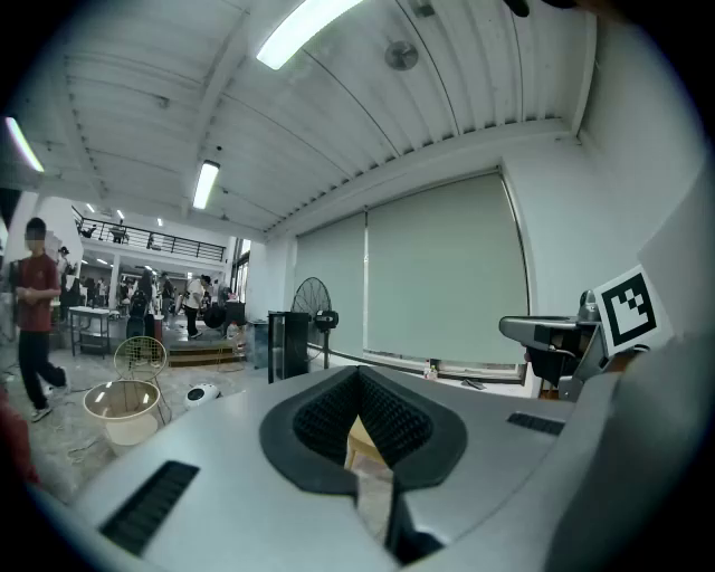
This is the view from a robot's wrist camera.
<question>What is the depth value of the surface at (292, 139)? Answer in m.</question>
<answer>1.58 meters.</answer>
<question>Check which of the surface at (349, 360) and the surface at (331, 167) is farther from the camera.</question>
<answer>The surface at (349, 360).</answer>
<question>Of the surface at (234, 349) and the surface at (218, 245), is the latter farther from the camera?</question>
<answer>Yes.</answer>
